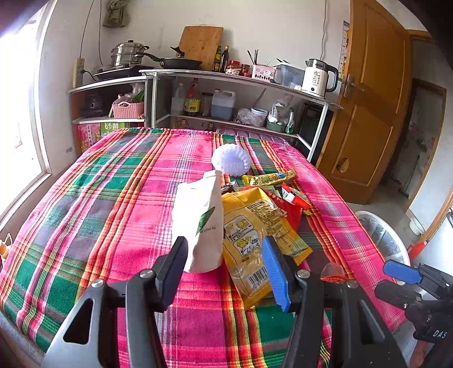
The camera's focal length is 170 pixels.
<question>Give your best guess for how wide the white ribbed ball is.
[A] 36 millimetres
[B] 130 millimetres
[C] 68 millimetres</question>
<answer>[C]</answer>
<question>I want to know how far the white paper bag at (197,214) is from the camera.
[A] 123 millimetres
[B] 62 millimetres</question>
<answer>[A]</answer>
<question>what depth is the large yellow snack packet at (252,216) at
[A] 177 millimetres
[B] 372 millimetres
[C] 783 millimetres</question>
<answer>[A]</answer>
